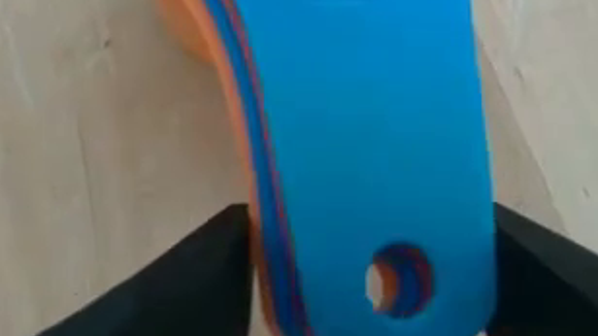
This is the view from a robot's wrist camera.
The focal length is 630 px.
**Question:** Report the depth value at point (x=164, y=189).
**Answer:** 5.7 inches.

**Question:** Distance from camera: which is greater, point (x=532, y=80) or point (x=356, y=272)?
**Answer:** Point (x=532, y=80).

**Question:** Guess how far point (x=241, y=109) is from the lens.
**Answer:** 3.6 inches.

**Question:** Camera distance of point (x=352, y=131)?
**Answer:** 3.5 inches.

**Question:** How far does point (x=352, y=78) lie from the point of view of this shot?
**Answer:** 3.5 inches.

**Question:** Measure the straight-line distance from point (x=352, y=131) to point (x=212, y=309).
**Answer:** 1.2 inches.

**Question:** So how far away from us is point (x=212, y=309) in this picture?
**Answer:** 3.0 inches.

